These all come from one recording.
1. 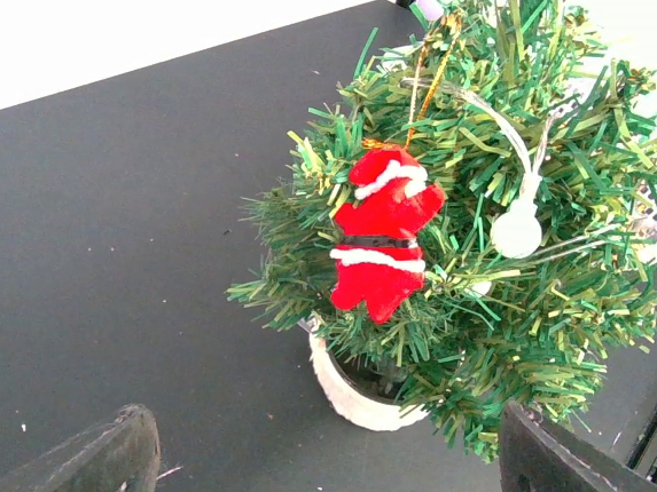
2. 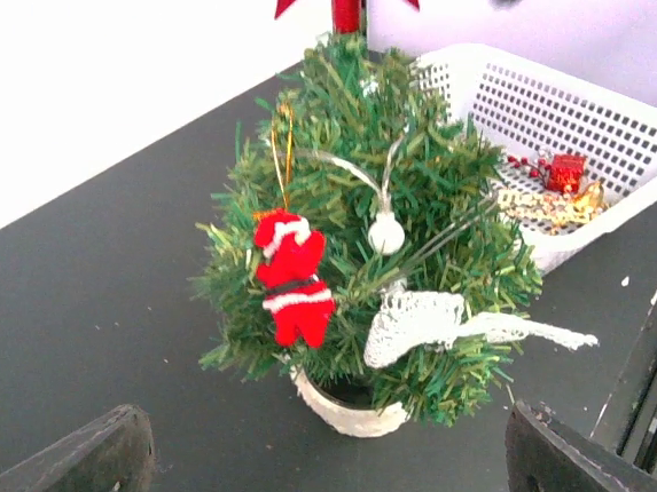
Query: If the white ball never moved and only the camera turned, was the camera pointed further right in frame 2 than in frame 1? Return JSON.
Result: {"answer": "yes"}
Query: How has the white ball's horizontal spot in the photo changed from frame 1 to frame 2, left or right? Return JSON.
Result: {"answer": "left"}
